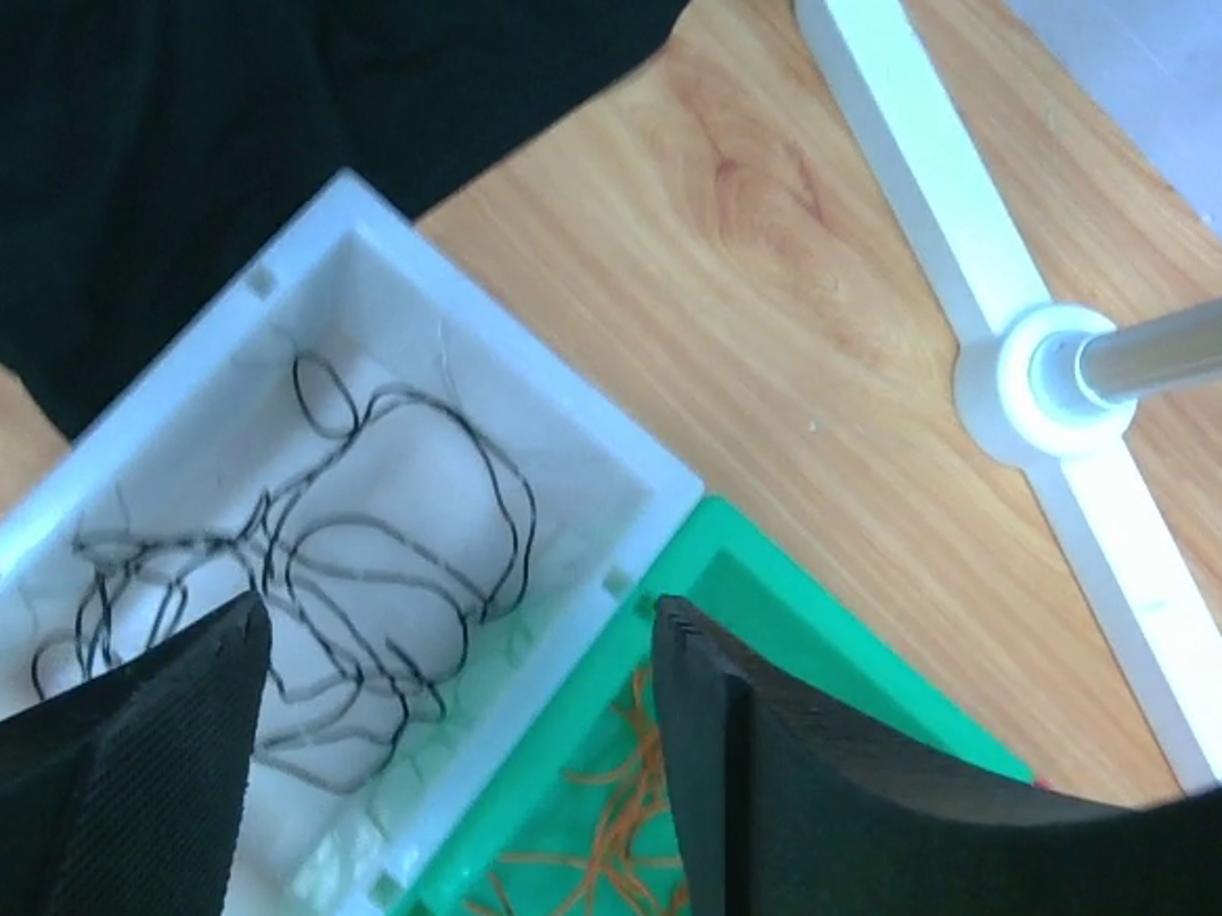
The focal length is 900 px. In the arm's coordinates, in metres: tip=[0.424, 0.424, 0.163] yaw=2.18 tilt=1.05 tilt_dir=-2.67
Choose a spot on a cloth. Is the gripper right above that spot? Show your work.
Cloth: at (84, 145)
Going straight down, the gripper lands at: (379, 630)
Gap right in the image ≈ -0.089 m
Gap up in the image ≈ 0.133 m
Image right, in the arm's axes = (cos(yaw), sin(yaw)) = (cos(2.18), sin(2.18)) = (-0.572, 0.820)
Image up, in the arm's axes = (-sin(yaw), cos(yaw)) = (-0.820, -0.572)
Move = gap right × image right + gap up × image up = -0.089 × (-0.572, 0.820) + 0.133 × (-0.820, -0.572) = (-0.058, -0.149) m
Target = tip + move = (0.424, 0.424) + (-0.058, -0.149) = (0.366, 0.275) m
Length of the move = √((-0.058)² + (-0.149)²) = 0.160 m
Lined up (within 0.02 m)? 0.160 ≥ 0.02, so no
